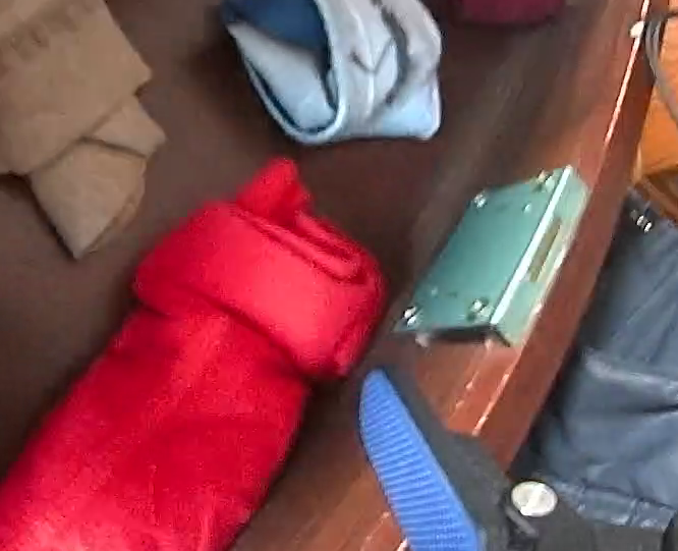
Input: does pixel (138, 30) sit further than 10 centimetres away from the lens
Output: yes
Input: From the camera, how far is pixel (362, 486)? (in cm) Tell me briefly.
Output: Pixel (362, 486) sits about 13.2 centimetres away.
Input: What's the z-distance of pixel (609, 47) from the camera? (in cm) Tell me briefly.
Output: Roughly 20.3 centimetres.
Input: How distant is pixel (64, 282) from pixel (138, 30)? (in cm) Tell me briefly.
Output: approx 8.5 centimetres
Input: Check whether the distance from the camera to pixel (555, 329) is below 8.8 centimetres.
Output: no
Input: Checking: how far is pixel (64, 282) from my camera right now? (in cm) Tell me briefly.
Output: Looks like 16.8 centimetres.
